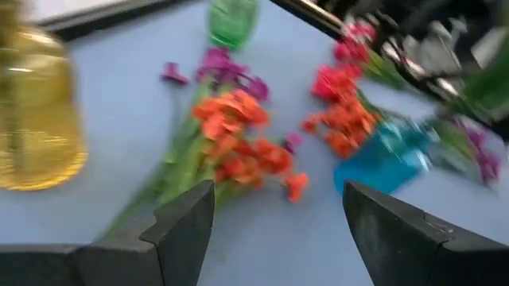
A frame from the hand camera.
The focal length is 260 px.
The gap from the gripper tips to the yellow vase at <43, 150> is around 6.6 in.
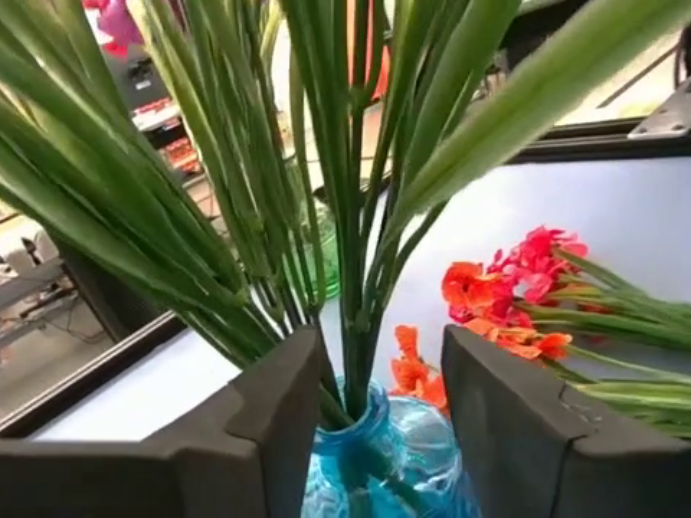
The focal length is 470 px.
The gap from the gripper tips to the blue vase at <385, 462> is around 1.8 in.
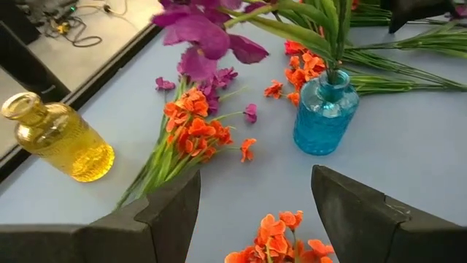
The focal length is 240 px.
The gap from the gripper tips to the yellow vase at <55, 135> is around 10.2 in.
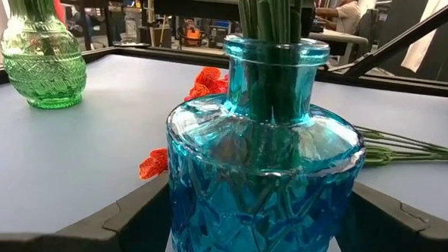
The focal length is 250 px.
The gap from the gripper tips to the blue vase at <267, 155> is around 1.8 in.
